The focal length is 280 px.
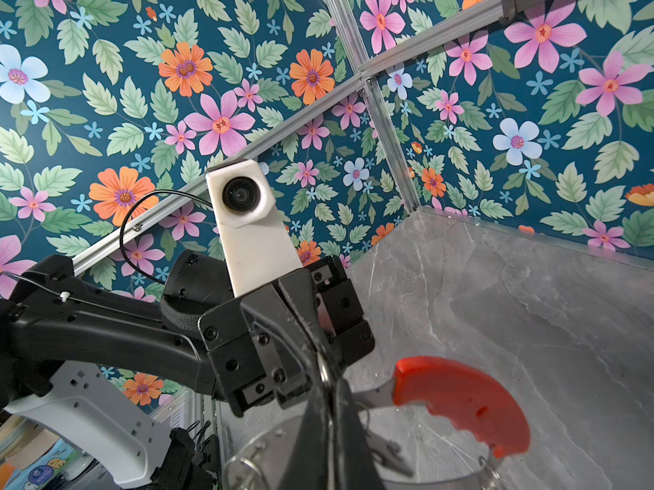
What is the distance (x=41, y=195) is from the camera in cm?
53.7

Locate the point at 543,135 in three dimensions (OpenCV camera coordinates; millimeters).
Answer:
(370, -177, 462)

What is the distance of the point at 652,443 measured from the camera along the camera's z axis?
28.6 cm

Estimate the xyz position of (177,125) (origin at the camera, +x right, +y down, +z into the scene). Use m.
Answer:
(-0.326, -0.246, 0.597)

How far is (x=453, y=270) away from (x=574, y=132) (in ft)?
0.976

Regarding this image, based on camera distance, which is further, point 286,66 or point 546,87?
point 286,66

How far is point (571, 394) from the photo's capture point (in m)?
0.347

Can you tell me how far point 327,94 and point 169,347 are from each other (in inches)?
26.02

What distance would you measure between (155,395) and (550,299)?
0.902 meters

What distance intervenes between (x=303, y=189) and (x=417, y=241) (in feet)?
1.091

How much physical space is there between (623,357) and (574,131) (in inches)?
12.20

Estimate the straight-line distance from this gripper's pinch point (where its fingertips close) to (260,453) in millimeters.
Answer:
60

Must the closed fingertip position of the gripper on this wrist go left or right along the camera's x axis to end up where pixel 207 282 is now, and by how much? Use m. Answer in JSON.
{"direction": "left", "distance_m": 0.104}

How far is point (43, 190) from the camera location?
0.535 m

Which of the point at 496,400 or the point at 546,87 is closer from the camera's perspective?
the point at 496,400

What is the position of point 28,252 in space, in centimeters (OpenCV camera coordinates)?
(-59.0, 1.3, 55.1)

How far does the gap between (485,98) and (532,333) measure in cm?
39.3

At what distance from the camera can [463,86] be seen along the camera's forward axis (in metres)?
0.527

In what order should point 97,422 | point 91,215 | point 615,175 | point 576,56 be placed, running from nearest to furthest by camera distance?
point 97,422, point 576,56, point 615,175, point 91,215

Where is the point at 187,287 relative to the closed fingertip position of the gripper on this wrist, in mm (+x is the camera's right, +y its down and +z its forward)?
(-118, -14, 140)

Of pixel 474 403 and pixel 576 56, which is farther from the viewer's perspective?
pixel 576 56

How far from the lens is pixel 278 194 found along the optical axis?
2.393 ft

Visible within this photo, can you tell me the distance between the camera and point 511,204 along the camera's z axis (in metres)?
0.591

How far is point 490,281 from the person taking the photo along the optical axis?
527 millimetres

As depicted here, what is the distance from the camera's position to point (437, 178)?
74.1 centimetres

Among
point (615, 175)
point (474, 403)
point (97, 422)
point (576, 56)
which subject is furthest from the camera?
point (615, 175)

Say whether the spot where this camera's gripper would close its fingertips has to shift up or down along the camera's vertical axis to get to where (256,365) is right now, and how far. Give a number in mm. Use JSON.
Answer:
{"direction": "down", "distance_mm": 22}
